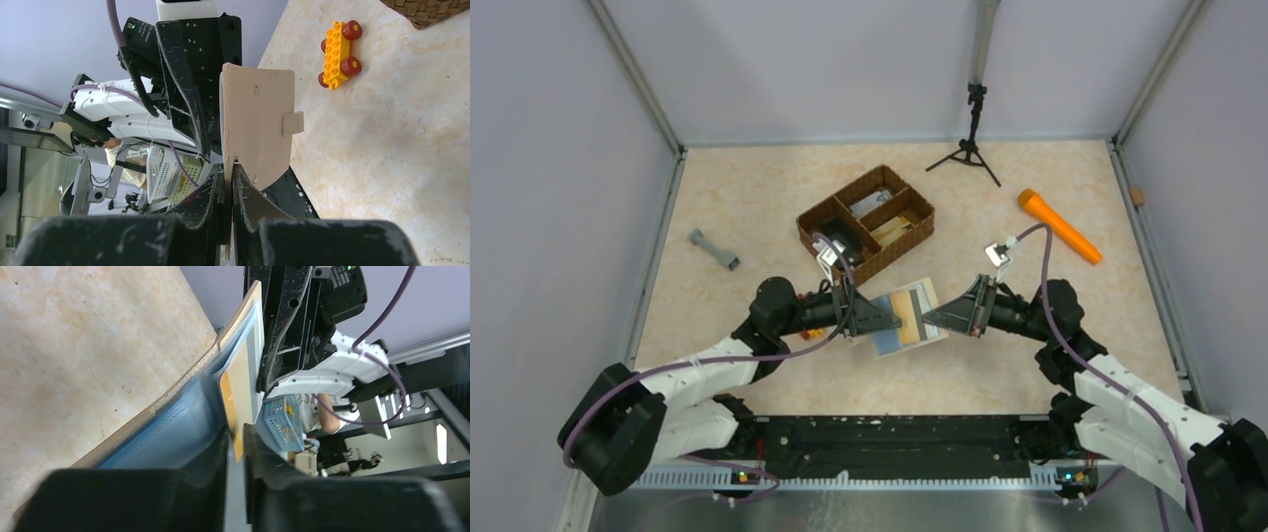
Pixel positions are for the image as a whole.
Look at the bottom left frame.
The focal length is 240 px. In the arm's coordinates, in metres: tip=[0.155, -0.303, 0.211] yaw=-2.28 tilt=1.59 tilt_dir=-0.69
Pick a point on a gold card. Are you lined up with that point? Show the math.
Gold card: pixel (239, 393)
Where the gripper would land if lowered straight down: (55, 489)
Error right in the image ≈ -0.014 m, ignoring height (the point only appears right of the landing spot because of the viewpoint)
Error up in the image ≈ 0.015 m
Image right, in the arm's axes = (cos(yaw), sin(yaw)) = (cos(-2.28), sin(-2.28)) = (-0.651, -0.759)
Image up, in the arm's axes = (-sin(yaw), cos(yaw)) = (0.759, -0.651)
Move = error right × image right + error up × image up = -0.014 × (-0.651, -0.759) + 0.015 × (0.759, -0.651) = (0.020, 0.001) m
Target = tip + move = (0.155, -0.303) + (0.020, 0.001) = (0.175, -0.302) m
Distance to move = √(0.020² + 0.001²) = 0.02002 m
Lined up (within 0.02 m)? 0.02002 ≥ 0.02, so no
